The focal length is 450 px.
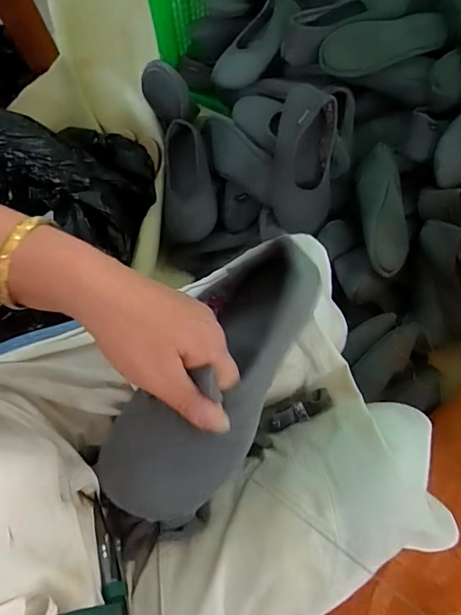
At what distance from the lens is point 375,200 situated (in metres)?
0.75

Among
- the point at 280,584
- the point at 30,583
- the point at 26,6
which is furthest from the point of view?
the point at 26,6

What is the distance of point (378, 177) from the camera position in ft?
2.48

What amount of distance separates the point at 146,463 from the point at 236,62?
2.586 ft

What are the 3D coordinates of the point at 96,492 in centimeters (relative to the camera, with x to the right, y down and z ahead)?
(-10.8, 14.9, 36.2)

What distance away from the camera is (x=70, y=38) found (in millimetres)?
1156

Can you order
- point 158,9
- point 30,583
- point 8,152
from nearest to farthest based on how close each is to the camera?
point 30,583, point 8,152, point 158,9

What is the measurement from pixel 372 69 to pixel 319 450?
0.70 metres

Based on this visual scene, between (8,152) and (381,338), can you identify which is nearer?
(8,152)

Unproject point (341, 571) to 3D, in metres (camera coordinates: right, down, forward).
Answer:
(0.087, 0.206, 0.350)

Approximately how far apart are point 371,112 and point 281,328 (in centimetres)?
71.4

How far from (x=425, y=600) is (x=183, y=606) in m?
0.32

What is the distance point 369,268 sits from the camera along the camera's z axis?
2.430 feet

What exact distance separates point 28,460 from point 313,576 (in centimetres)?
22.8

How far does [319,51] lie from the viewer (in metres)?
0.82

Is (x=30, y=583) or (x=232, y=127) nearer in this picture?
(x=30, y=583)

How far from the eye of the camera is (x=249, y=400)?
29.8cm

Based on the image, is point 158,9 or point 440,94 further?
point 158,9

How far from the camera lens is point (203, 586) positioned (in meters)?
0.34

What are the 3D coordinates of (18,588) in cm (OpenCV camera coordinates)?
(-11.4, 15.1, 24.0)

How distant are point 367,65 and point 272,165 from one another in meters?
0.26

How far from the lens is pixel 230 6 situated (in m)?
0.90

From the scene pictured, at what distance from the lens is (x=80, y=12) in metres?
1.14
